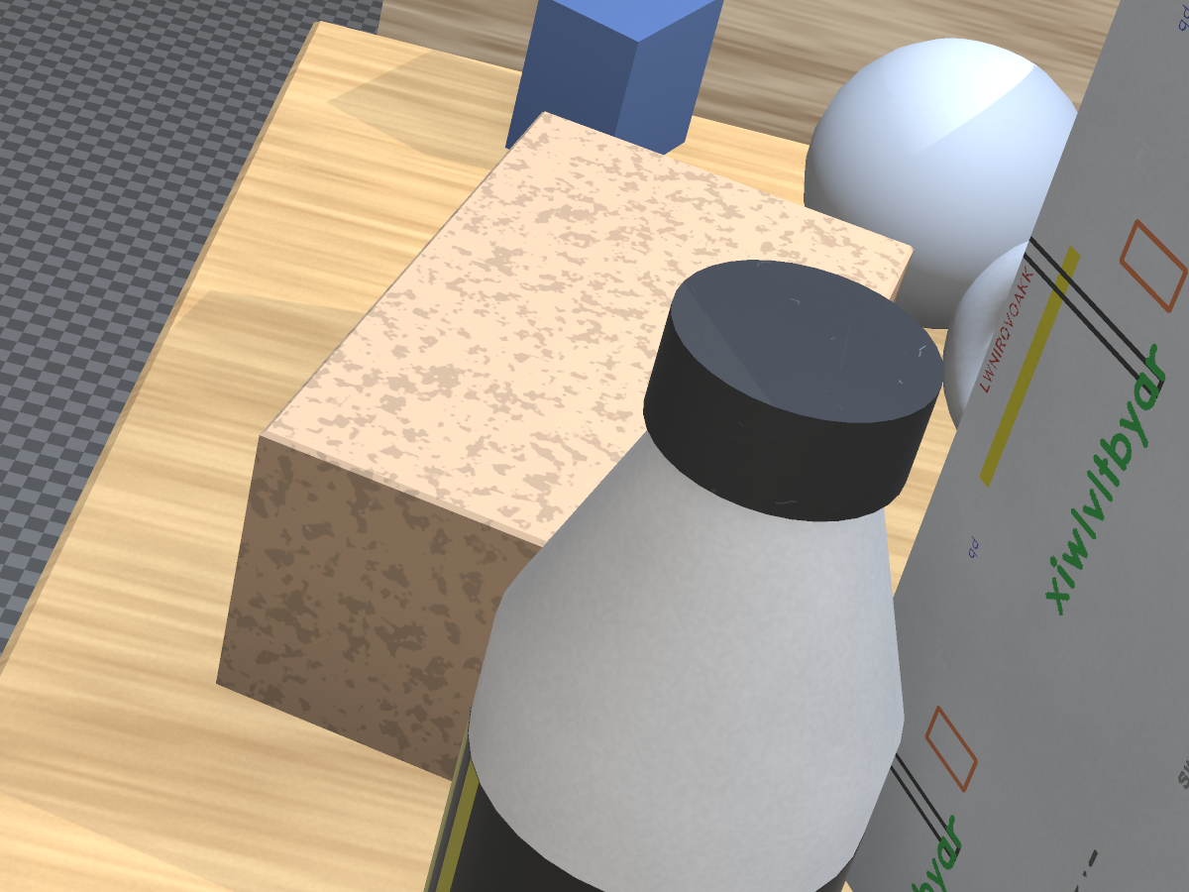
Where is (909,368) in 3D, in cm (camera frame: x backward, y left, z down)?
(-25.7, -3.3, -0.8)

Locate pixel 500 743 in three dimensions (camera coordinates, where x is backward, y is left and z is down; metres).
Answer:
(-0.277, 0.011, 0.034)

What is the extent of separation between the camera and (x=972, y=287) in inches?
18.76

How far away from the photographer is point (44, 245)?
2.015 metres

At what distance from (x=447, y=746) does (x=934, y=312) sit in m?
0.189

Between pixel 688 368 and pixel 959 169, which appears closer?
pixel 688 368

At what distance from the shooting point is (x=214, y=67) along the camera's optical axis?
232.2cm

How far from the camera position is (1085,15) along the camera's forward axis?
2.893 feet

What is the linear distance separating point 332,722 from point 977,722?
112 mm

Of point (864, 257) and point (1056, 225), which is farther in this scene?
point (864, 257)

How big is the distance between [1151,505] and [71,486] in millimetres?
1508

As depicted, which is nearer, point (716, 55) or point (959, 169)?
point (959, 169)

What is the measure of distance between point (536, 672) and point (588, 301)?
0.179 meters

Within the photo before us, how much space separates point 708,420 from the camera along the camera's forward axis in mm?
250

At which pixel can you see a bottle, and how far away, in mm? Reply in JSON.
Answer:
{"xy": [709, 615], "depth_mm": 259}

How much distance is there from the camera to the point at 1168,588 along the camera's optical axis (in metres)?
0.334

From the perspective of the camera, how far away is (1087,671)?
0.351 metres

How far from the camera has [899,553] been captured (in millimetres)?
498
